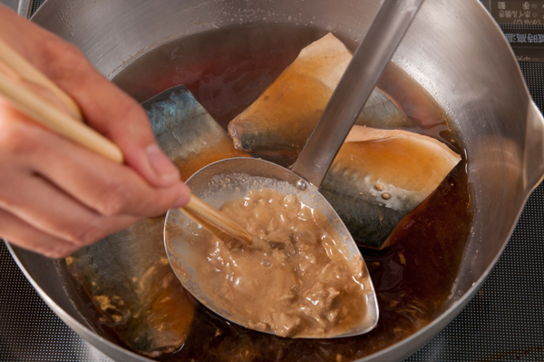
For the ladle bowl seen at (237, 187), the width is 9.3 cm.
